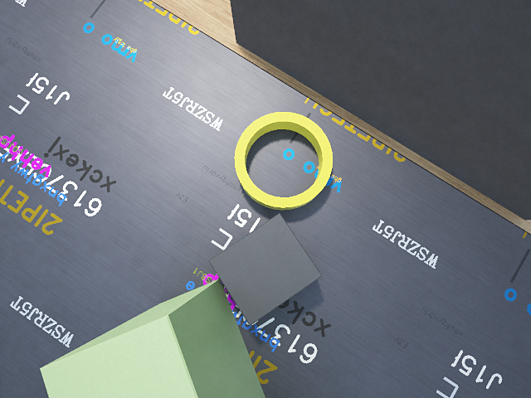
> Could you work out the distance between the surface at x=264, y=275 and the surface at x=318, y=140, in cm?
14.0 cm
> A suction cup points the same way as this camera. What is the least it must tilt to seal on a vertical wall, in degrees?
82°
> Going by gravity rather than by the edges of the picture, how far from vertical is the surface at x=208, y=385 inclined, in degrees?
0°
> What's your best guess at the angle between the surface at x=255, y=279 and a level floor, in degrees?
0°
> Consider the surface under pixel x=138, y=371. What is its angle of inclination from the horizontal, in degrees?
0°
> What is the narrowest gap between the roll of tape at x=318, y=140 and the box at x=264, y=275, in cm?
0.7 cm
